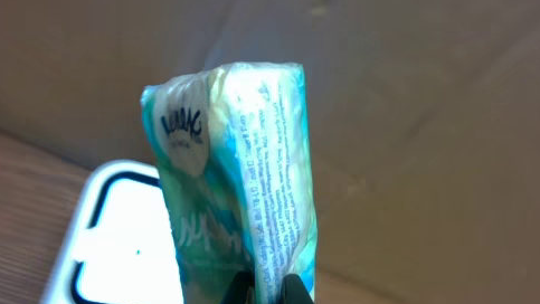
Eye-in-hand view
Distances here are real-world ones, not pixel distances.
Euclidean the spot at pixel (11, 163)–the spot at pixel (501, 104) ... 35.1 cm.
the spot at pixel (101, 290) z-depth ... 19.6 cm.
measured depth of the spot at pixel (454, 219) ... 28.9 cm.
